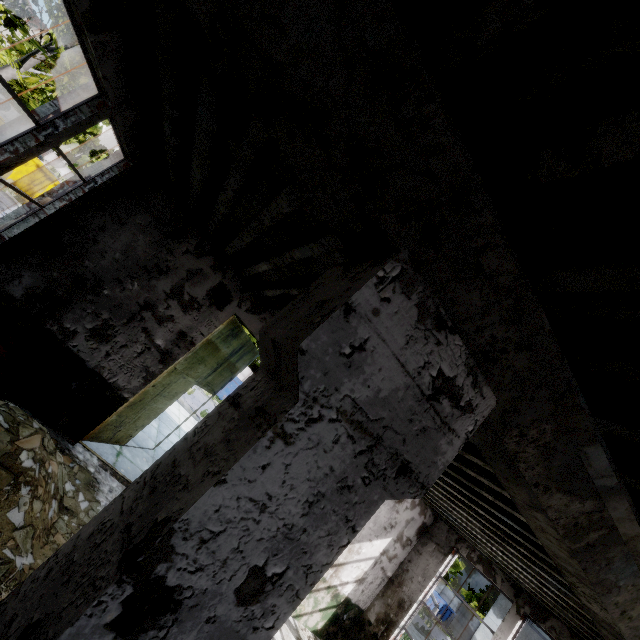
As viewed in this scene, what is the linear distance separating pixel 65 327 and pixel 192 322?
2156 mm

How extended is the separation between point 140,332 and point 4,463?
2.95m

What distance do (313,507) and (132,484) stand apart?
79cm

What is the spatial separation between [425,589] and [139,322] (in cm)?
989

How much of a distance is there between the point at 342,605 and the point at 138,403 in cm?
772

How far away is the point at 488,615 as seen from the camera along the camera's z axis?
593 inches

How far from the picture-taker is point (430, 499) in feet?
28.8

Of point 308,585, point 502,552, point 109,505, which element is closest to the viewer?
point 308,585

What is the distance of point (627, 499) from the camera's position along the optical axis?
71.9 inches

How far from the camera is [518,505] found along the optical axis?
2119mm

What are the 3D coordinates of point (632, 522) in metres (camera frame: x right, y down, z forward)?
(1.86, 1.21, 1.90)

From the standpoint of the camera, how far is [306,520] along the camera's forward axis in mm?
1071

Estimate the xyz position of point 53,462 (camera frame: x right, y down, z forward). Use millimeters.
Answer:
(-3774, 2018, 4531)

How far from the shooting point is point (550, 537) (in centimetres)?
208

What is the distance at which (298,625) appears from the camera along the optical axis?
26.5 ft

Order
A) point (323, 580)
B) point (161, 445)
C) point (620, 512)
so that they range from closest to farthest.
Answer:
1. point (620, 512)
2. point (323, 580)
3. point (161, 445)

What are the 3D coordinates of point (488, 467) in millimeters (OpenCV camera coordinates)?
(1949, 1706, 3701)

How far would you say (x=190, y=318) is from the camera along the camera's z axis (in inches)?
263

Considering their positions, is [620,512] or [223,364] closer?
[620,512]

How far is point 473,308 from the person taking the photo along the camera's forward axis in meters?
1.40

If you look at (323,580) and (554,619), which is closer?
(554,619)

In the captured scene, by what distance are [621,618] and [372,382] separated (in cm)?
294

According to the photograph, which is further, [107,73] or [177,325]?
[177,325]
